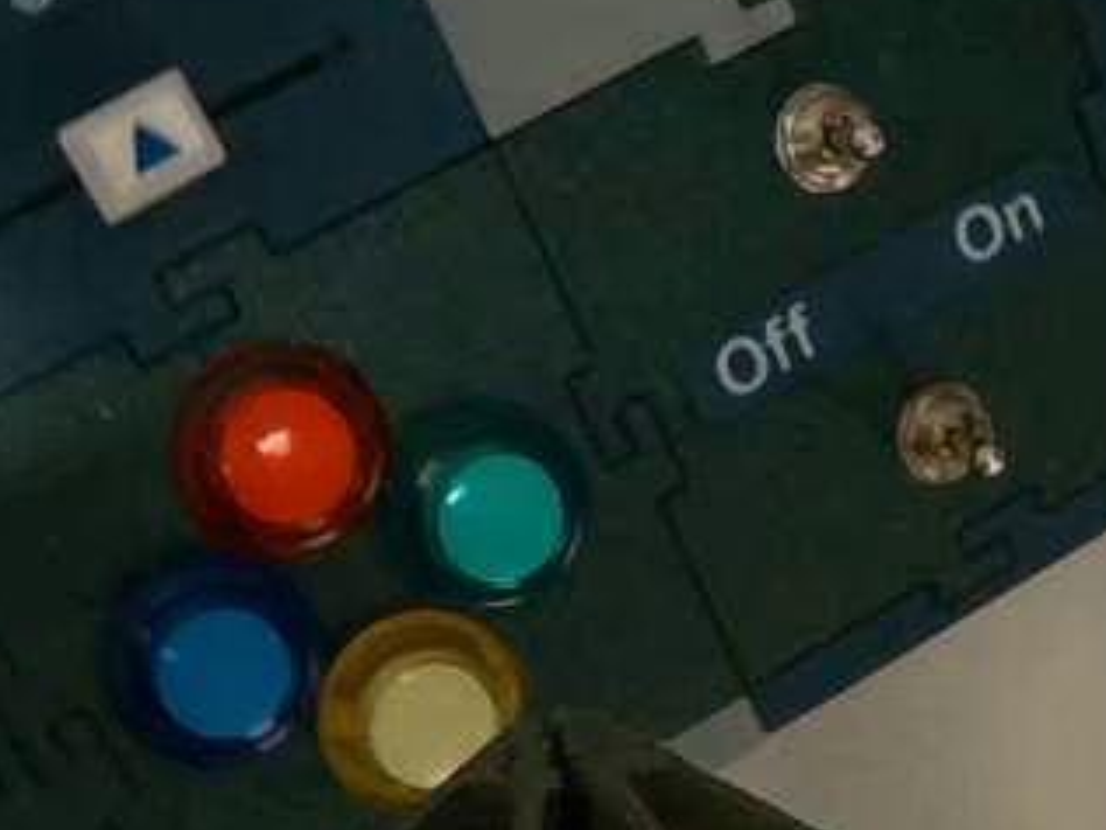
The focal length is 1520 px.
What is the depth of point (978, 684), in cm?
35.9
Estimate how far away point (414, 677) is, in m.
0.231
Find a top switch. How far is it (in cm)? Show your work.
Location: (827, 134)
Opposite edges: (784, 100), (864, 179)
Apparent size = √((864 − 784)² + (179 − 100)²) = 112 px
Actual size ≈ 1.8 cm
Depth = focal length × actual size ÷ apparent size = 1520 × 1.8 ÷ 112 = 24.4 cm
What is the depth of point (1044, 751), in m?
0.368
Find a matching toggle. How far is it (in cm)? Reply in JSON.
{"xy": [953, 425], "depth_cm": 25.2}
